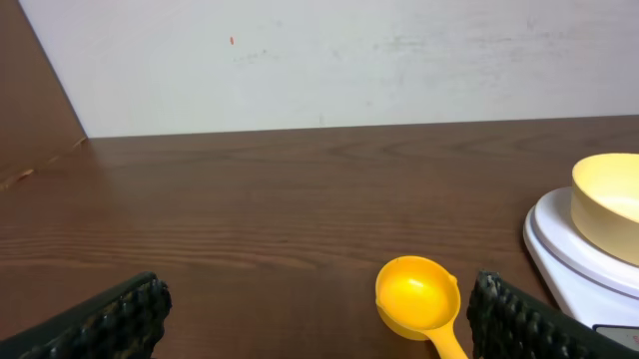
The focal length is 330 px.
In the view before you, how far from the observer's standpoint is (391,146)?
1.753ft

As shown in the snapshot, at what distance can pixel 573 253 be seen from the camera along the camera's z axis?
26.0 cm

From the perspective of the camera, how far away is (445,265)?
31.1 centimetres

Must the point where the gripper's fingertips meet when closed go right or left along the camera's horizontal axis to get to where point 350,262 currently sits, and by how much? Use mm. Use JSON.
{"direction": "right", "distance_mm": 30}

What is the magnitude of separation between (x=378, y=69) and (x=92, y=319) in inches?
21.97

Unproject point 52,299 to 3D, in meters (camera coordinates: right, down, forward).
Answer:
(-0.261, 0.116, 0.311)

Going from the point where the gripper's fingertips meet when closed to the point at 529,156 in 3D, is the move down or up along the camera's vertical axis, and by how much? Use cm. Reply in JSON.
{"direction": "up", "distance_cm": 6.9}

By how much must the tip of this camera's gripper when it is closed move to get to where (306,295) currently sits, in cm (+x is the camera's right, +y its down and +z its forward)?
(-1.3, 7.1, 19.8)

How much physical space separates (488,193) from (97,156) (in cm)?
64.7

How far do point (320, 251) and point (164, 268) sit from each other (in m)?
0.164

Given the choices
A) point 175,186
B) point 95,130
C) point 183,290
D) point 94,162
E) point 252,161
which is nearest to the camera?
point 183,290

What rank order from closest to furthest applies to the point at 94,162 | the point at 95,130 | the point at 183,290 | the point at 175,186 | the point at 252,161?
the point at 183,290 → the point at 175,186 → the point at 252,161 → the point at 94,162 → the point at 95,130

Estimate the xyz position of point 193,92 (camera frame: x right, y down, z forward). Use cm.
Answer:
(-24.0, -16.4, 60.3)

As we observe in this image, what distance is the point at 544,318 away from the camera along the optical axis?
6.9 cm

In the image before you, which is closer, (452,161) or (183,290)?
(183,290)

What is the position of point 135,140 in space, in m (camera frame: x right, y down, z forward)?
(-0.369, -0.079, 0.639)

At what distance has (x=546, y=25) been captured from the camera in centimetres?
50.5

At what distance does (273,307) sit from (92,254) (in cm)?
22.9

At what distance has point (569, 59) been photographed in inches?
20.79

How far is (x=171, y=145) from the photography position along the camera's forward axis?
60.5cm

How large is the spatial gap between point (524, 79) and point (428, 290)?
455 mm

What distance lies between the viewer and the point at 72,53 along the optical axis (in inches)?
22.85

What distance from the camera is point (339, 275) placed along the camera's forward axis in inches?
12.25

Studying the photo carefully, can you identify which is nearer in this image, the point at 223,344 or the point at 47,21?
the point at 223,344

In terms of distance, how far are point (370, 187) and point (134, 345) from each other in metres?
0.372

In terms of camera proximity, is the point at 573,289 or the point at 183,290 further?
the point at 183,290

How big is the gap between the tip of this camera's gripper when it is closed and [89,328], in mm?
55
